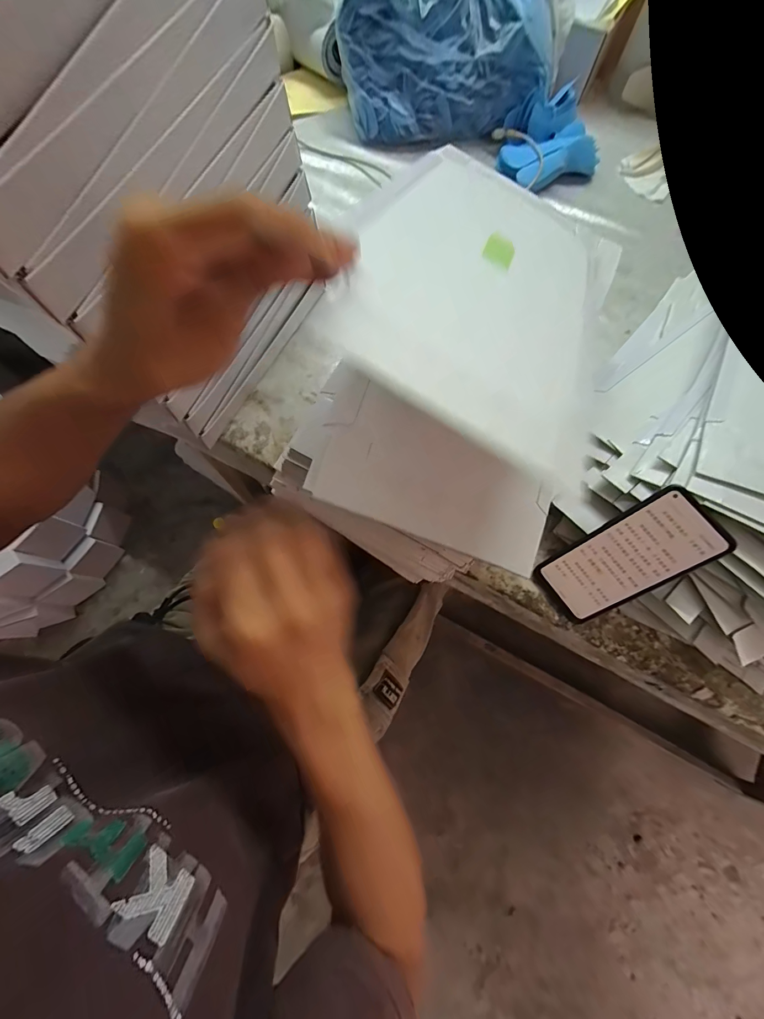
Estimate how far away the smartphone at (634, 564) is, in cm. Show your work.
Edge pixels: (547, 594), (708, 514)
Actual span parallel to the image plane ~ 18.2 cm
Span in pixels = sqrt((708 - 547)**2 + (594 - 514)**2) = 180 px
Focal length ~ 360 px
Distance = focal length * actual span / span in pixels = 360 * 18.2 / 180 = 36.4 cm
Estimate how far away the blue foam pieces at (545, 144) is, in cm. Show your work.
Edge pixels: (496, 166), (594, 139)
Actual span parallel to the image plane ~ 17.3 cm
Span in pixels = sqrt((594 - 496)**2 + (166 - 139)**2) = 102 px
Distance = focal length * actual span / span in pixels = 360 * 17.3 / 102 = 61.1 cm
